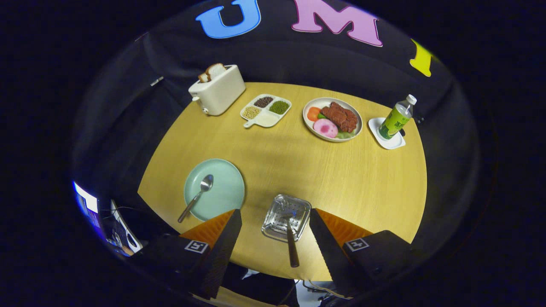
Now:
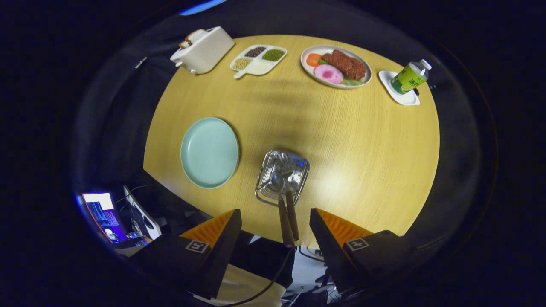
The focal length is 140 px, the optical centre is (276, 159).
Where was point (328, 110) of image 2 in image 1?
[324, 162]
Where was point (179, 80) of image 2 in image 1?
[190, 116]
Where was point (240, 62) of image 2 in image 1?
[250, 110]
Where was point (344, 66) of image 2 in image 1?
[339, 119]
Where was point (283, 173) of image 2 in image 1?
[285, 215]
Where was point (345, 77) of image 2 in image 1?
[339, 130]
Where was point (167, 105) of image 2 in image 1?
[175, 138]
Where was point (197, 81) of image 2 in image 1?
[208, 122]
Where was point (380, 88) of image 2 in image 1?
[369, 137]
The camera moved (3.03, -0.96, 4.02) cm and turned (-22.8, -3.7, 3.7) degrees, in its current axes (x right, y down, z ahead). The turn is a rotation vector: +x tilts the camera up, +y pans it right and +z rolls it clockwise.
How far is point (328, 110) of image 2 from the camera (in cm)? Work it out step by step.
In image 1: (324, 162)
Lens distortion: too large to triangulate
Estimated depth: about 29.8 cm
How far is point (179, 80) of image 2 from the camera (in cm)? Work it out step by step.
In image 1: (190, 116)
Lens distortion: too large to triangulate
Estimated depth: about 42.1 cm
